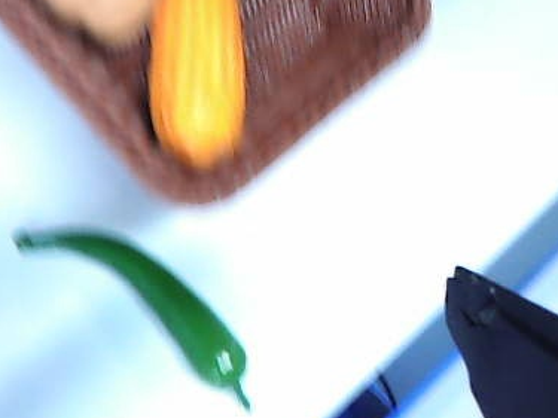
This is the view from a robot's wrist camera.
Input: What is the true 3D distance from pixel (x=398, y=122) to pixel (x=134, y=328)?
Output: Roughly 23cm.
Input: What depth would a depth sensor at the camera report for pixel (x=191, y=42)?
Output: Around 33cm.
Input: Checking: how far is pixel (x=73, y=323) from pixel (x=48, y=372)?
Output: I get 3cm.
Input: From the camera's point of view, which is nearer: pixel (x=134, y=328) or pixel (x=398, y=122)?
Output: Pixel (x=134, y=328), by the look of it.
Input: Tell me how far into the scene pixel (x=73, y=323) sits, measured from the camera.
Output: Pixel (x=73, y=323) sits about 40cm away.
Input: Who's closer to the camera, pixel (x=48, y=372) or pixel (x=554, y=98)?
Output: Should be pixel (x=48, y=372).
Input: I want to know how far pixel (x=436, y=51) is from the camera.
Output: It's roughly 52cm from the lens.
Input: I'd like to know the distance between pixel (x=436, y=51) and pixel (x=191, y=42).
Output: I get 25cm.
